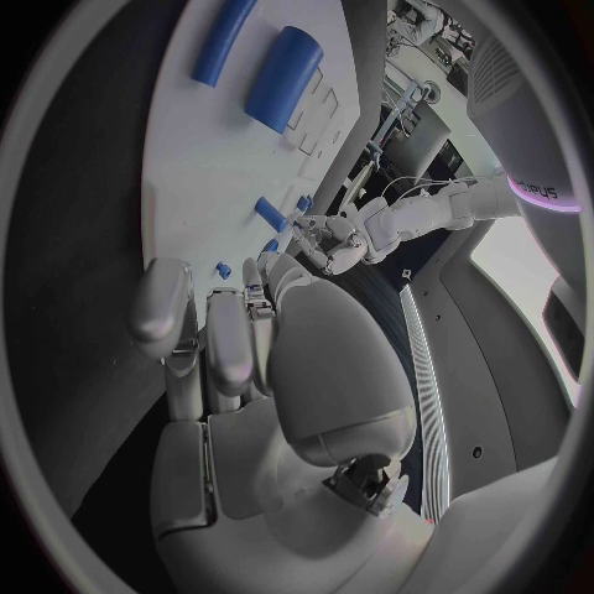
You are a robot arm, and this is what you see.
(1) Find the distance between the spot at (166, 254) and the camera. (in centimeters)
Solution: It's 10.3 centimeters away.
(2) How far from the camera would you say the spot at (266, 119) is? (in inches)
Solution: The camera is 3.4 inches from the spot at (266, 119).
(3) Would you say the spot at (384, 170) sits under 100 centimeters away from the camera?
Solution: No
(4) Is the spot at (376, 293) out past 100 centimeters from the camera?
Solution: Yes
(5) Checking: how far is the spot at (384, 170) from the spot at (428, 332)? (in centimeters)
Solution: Best guess: 197.1 centimeters.
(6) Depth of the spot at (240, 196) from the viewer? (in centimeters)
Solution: I'd estimate 15.2 centimeters.
